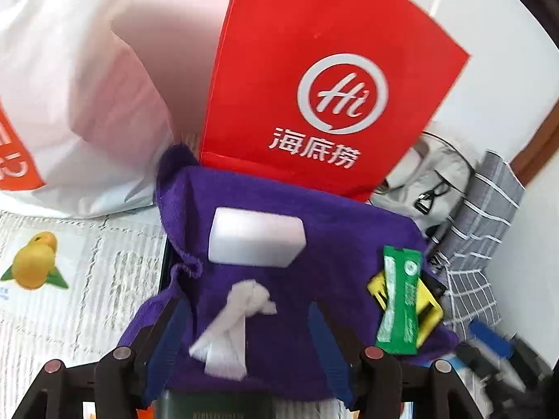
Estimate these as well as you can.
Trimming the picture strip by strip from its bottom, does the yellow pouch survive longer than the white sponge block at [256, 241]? No.
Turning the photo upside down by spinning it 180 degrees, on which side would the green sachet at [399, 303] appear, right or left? Left.
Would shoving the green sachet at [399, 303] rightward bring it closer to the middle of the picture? No.
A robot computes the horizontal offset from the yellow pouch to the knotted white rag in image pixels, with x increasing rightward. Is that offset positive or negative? Negative.
